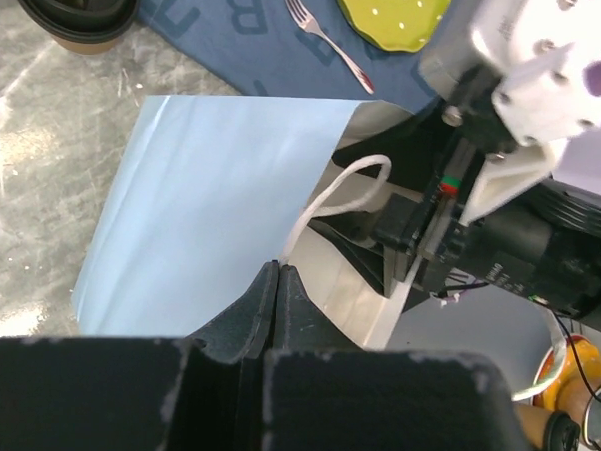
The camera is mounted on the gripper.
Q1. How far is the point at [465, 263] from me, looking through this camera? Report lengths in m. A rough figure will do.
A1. 0.18 m

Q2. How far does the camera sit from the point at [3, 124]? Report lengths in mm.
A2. 351 mm

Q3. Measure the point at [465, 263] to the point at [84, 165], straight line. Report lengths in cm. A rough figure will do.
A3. 36 cm

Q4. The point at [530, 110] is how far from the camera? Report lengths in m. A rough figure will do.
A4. 0.11 m

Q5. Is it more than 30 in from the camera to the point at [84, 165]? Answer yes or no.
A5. no

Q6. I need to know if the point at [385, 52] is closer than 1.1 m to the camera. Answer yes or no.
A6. yes

